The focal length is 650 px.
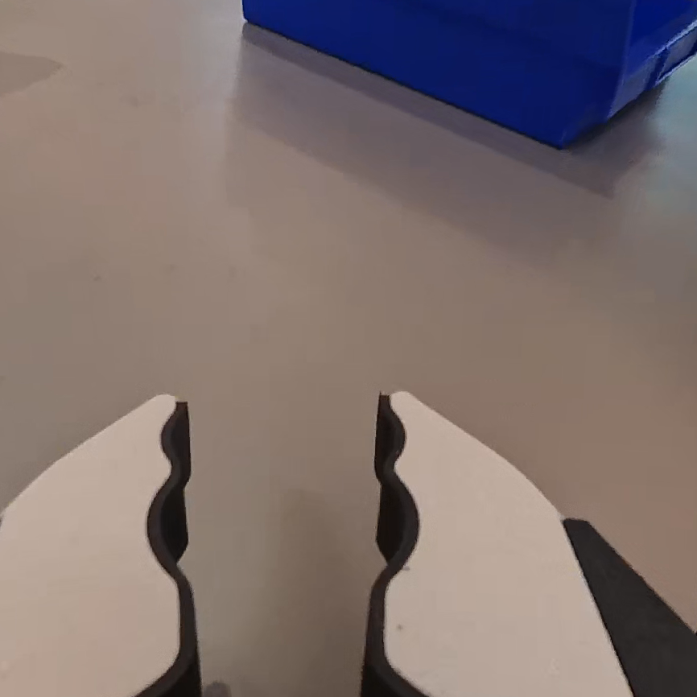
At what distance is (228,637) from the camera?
17.6 cm

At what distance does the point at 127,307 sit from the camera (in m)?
0.276

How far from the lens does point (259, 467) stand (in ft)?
0.734

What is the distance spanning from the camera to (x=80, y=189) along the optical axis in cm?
33.8

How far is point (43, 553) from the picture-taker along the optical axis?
79 mm

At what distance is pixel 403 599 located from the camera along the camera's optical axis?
77 millimetres

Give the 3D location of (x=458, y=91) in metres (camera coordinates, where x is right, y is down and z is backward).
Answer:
(0.062, -0.152, -0.447)

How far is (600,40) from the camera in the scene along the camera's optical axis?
14.94 inches

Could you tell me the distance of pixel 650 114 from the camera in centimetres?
48.3

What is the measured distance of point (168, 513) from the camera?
9.3 centimetres
